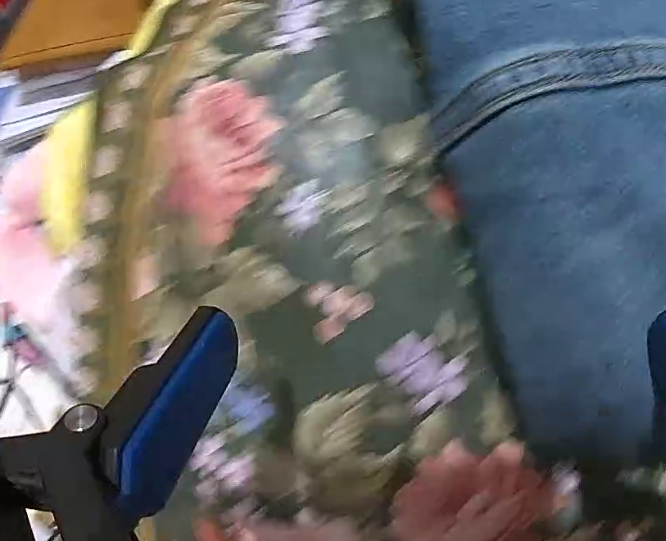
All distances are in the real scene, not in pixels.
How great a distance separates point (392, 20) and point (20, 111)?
48.9cm

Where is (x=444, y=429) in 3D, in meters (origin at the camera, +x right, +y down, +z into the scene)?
(0.035, 0.055, 0.162)

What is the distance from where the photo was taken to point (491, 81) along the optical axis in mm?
117

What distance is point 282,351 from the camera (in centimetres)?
17.5

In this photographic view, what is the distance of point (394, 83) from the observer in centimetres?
17.2

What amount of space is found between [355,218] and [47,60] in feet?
1.359

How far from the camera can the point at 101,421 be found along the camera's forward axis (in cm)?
8.1

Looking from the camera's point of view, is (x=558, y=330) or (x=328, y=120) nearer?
(x=558, y=330)

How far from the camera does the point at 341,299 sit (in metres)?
0.167

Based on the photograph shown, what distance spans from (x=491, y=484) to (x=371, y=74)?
0.502 feet

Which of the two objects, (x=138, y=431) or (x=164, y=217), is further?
(x=164, y=217)

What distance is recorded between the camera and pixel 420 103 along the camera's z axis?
171mm

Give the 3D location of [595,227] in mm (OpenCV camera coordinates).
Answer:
(62, -9, 108)

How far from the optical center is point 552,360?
0.115 m

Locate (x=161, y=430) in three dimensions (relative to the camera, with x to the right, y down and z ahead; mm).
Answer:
(-32, 30, 86)

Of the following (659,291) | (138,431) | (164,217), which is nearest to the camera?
(138,431)

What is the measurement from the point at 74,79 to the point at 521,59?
17.82 inches

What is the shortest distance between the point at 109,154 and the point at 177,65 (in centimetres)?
4.6

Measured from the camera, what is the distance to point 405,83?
0.172 m

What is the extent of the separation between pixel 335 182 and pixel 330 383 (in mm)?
68

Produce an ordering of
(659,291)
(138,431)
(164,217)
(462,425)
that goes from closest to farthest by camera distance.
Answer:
1. (138,431)
2. (659,291)
3. (462,425)
4. (164,217)

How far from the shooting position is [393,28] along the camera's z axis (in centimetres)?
17.6

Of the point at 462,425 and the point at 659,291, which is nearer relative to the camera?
the point at 659,291
